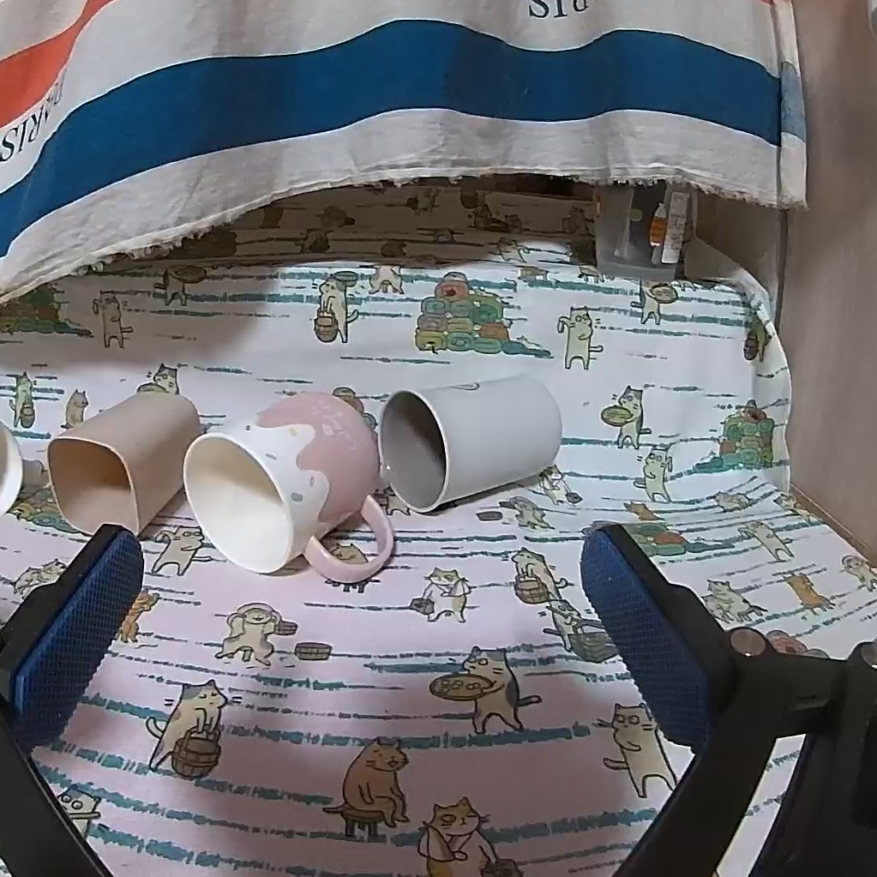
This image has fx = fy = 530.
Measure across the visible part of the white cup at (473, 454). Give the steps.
Physical span: about 7.1 cm
Endpoints: (464, 384), (478, 493)
Span in pixels = sqrt((478 - 464)^2 + (493 - 384)^2) = 110 px
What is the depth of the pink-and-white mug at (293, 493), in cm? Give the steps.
Physical span: about 11.1 cm
Endpoints: (193, 512), (378, 478)
Span in pixels = sqrt((378 - 193)^2 + (512 - 478)^2) = 188 px
Distance from the camera = focal length * physical span / span in pixels = 530 * 11.1 / 188 = 31.3 cm
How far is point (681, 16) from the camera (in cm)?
26.6
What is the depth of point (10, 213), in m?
0.34
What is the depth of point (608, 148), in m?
0.33
